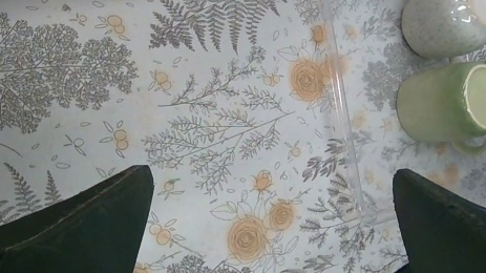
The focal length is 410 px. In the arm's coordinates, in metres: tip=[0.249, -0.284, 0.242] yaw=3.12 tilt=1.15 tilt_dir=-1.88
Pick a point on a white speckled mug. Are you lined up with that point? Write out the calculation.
White speckled mug: at (449, 17)
Going straight down, the gripper lands at: (129, 191)
Offset right in the picture ≈ 0.306 m
Offset up in the picture ≈ 0.192 m
Picture right, in the arm's axes = (cos(yaw), sin(yaw)) = (cos(3.12), sin(3.12)) = (-1.000, 0.022)
Picture up, in the arm's axes = (-sin(yaw), cos(yaw)) = (-0.022, -1.000)
Move = offset right × picture right + offset up × picture up = 0.306 × (-1.000, 0.022) + 0.192 × (-0.022, -1.000) = (-0.310, -0.185) m
Target = tip + move = (0.249, -0.284) + (-0.310, -0.185) = (-0.061, -0.469) m
Distance to move = √((-0.310)² + (-0.185)²) = 0.361 m
Lined up (within 0.02 m)? 0.361 ≥ 0.02, so no
